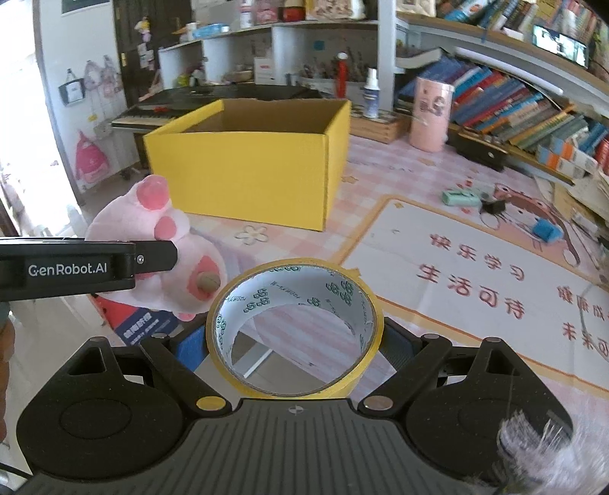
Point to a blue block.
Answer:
[546,230]

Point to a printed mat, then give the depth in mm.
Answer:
(475, 267), 279 mm

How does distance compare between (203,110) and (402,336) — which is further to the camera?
(203,110)

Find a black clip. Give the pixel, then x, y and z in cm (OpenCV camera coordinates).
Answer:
(493, 207), at (30.8, -7.1, 35.9)

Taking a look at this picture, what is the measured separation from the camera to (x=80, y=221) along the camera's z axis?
5.932ft

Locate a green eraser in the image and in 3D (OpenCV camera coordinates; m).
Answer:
(460,197), at (0.249, -0.084, 0.371)

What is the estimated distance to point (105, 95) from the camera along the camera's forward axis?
5.690ft

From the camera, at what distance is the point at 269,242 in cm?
31.9

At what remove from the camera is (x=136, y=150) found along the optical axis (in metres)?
2.257

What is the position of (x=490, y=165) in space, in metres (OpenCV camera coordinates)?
(0.435, -0.195, 0.500)

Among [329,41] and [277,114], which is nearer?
[277,114]

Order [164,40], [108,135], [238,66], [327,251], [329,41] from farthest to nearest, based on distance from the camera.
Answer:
[108,135], [164,40], [238,66], [329,41], [327,251]

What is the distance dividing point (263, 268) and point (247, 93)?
2.844 ft

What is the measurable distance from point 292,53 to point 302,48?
0.067 metres

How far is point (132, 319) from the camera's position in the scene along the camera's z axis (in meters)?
0.887

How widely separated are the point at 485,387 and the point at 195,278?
0.167 m

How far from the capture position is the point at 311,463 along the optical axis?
0.130 feet

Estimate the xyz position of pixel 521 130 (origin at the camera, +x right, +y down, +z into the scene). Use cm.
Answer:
(59.1, -32.0, 51.0)

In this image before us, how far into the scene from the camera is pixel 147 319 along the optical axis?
37.04 inches

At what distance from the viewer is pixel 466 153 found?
0.527m

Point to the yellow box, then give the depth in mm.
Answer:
(251, 160), 291 mm

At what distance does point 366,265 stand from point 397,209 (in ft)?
0.403
